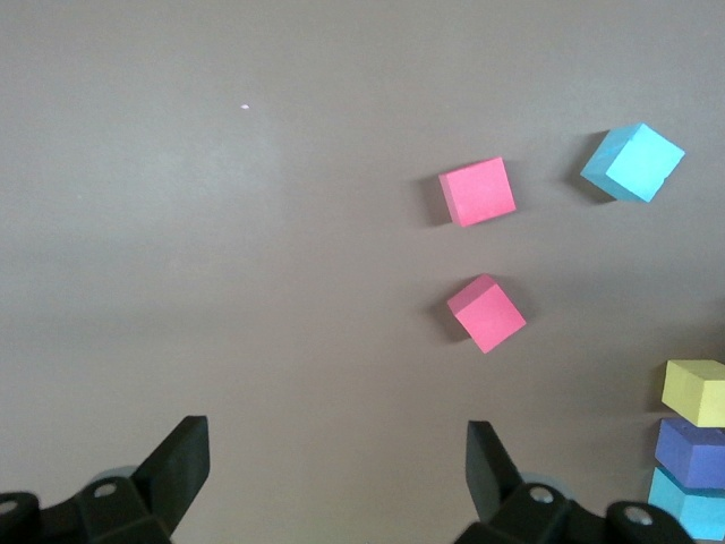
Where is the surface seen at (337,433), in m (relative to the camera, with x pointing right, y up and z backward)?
(-0.039, -0.211, -0.591)

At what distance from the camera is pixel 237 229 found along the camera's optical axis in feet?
1.764

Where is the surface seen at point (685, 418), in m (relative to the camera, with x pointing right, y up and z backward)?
(0.390, -0.173, -0.531)

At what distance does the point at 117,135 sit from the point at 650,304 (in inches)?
27.00

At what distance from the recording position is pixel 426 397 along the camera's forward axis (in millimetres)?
579

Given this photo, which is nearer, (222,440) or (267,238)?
(267,238)

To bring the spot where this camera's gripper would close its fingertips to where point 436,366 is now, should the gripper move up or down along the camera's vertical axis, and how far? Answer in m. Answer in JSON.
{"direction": "down", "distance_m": 0.054}

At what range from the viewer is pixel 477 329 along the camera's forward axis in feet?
1.630

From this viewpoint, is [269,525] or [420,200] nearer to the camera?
[420,200]

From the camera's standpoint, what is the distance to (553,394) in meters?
0.576

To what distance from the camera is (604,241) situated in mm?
535

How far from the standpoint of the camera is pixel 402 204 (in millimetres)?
529

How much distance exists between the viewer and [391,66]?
498mm

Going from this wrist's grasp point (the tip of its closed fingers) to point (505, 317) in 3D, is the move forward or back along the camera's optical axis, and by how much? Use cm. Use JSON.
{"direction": "forward", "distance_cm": 33.0}

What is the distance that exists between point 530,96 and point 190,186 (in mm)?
413

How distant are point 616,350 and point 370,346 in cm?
31.7

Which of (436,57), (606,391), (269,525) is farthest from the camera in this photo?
(269,525)

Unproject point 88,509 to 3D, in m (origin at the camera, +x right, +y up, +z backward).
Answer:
(-0.062, -0.052, -0.097)

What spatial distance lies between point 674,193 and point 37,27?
0.763 metres

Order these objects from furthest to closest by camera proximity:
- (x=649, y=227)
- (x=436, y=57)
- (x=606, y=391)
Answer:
(x=606, y=391) → (x=649, y=227) → (x=436, y=57)

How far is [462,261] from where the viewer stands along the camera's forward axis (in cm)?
54.2

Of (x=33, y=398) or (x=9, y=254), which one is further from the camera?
(x=33, y=398)

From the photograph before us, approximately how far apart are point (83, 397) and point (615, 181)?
0.708 m

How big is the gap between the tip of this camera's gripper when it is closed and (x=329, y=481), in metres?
0.495

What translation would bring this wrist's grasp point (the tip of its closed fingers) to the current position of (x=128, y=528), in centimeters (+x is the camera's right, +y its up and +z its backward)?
(-3.6, 1.3, 7.9)

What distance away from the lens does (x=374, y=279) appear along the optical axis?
1.798ft

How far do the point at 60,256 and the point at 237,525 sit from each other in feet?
1.429
